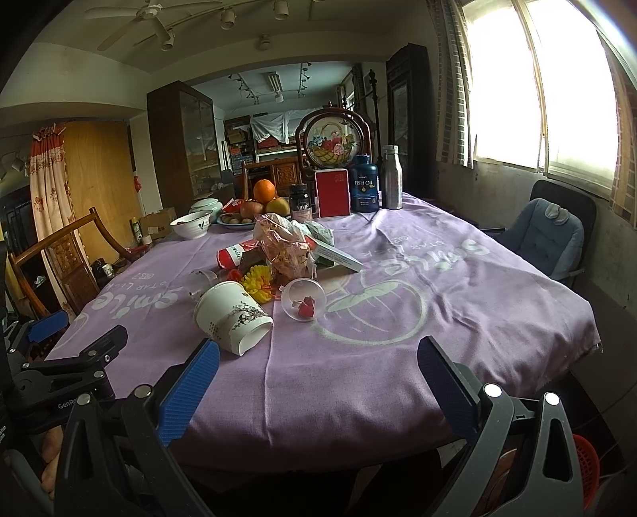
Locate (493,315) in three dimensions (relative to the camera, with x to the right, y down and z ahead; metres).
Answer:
(0.228, 0.060, 0.259)

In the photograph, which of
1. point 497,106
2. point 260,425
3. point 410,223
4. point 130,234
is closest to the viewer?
point 260,425

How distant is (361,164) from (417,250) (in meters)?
0.368

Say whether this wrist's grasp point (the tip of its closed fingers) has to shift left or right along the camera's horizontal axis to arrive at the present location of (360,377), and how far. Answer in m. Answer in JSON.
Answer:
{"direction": "right", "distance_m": 0.037}

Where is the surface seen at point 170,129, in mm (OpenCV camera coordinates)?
(-1589, -1496, 1933)

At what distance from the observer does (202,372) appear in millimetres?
95

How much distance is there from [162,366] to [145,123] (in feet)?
9.562

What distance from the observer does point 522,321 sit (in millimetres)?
232

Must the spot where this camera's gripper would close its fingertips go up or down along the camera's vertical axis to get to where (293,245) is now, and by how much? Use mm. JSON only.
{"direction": "up", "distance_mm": 70}

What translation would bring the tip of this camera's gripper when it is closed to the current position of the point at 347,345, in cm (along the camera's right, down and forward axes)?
(3.0, 4.9, 13.8)

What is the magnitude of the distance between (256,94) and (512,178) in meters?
4.272

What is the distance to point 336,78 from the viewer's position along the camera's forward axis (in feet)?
11.097

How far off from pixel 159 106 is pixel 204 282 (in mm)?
2748

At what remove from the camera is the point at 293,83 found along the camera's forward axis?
11.076ft

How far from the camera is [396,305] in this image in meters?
0.321

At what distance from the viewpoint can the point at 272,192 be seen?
73.6cm

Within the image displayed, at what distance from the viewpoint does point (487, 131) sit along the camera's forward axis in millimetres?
1036

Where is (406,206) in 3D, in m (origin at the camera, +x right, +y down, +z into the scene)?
(0.288, -0.210, 0.762)

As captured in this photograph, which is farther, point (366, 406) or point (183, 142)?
point (183, 142)

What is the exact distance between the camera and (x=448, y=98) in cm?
108.2

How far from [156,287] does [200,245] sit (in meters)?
0.229

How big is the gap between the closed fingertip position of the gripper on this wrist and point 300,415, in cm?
10.7

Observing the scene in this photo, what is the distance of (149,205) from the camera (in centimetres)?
213.8

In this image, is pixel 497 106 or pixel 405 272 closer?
pixel 405 272

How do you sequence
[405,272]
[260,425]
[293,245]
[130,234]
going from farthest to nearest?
[130,234] > [405,272] > [293,245] > [260,425]

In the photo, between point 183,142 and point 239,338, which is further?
point 183,142

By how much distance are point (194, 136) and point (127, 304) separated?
2.814 m
